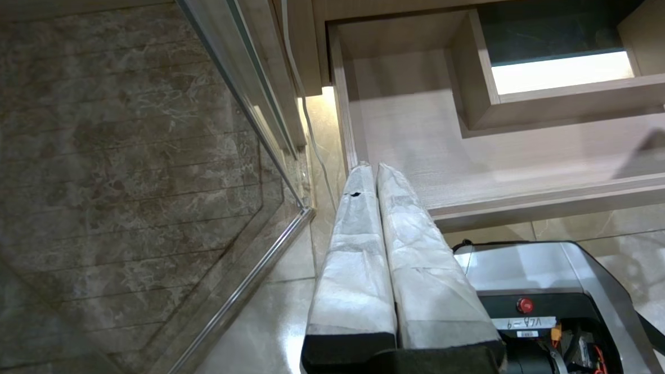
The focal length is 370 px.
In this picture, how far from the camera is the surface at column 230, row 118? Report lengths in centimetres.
100.7 cm

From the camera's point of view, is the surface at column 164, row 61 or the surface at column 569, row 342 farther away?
the surface at column 164, row 61

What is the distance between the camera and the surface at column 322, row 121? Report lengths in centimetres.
103.4 cm

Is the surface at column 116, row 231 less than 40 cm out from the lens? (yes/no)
no

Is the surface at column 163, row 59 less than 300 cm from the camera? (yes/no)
yes

